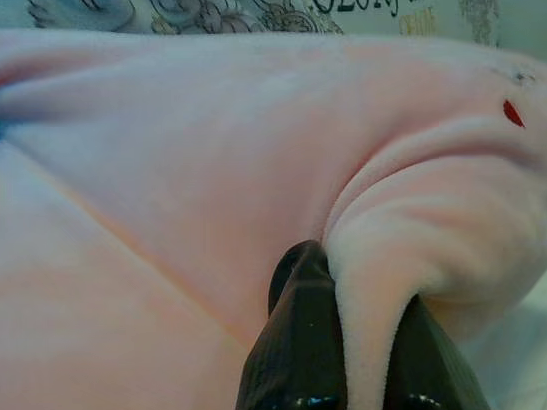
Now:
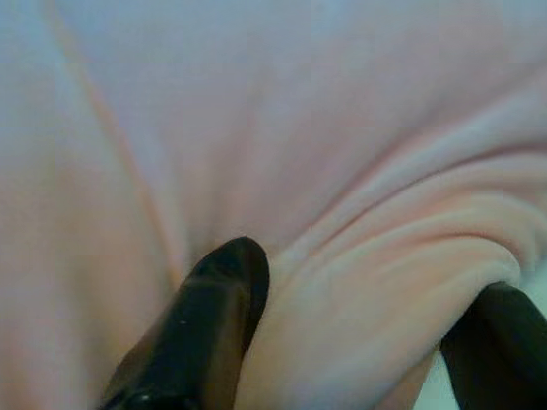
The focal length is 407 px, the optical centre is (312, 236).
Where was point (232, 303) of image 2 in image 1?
on the gripper
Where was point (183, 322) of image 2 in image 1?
on the gripper
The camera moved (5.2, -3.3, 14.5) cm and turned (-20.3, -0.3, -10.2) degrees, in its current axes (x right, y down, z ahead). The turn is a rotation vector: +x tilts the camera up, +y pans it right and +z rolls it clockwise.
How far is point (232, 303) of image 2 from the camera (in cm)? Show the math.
Same point in image 1: it moves with the camera, so can't triangulate
Depth by eye ≈ 7.4 cm
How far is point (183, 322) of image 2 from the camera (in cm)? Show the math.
Same point in image 1: it moves with the camera, so can't triangulate
Depth by eye ≈ 6.7 cm
